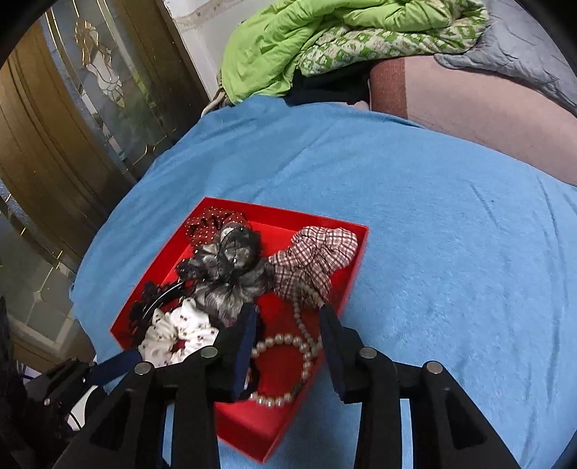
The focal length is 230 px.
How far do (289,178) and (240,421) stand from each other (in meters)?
0.328

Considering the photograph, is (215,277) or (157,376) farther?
(215,277)

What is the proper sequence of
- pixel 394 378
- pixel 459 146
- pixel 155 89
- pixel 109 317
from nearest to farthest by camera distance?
pixel 394 378 < pixel 109 317 < pixel 459 146 < pixel 155 89

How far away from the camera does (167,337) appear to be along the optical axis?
0.182 meters

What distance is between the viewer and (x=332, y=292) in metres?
0.211

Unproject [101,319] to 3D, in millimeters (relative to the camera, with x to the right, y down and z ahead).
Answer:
(-312, 134, 261)

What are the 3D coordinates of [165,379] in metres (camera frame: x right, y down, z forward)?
(-0.043, 0.050, 0.059)

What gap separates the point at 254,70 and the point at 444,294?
0.688 m

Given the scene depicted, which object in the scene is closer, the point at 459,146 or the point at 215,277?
the point at 215,277

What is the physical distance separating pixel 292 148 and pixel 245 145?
0.117 meters

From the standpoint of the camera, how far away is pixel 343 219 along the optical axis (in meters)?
0.275

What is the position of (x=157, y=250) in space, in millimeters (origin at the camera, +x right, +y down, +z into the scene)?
(-209, 23, 317)

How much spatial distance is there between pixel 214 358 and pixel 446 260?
242 mm

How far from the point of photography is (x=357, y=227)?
0.221 meters

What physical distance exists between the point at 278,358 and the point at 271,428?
0.067 m

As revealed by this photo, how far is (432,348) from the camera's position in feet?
0.501

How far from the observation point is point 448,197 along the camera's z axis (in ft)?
0.842

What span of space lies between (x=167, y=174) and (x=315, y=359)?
0.501m

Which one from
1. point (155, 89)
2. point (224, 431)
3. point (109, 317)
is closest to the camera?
point (224, 431)

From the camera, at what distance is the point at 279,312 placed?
211 millimetres

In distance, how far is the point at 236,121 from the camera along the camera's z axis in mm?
547

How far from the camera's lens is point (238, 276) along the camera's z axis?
0.621ft
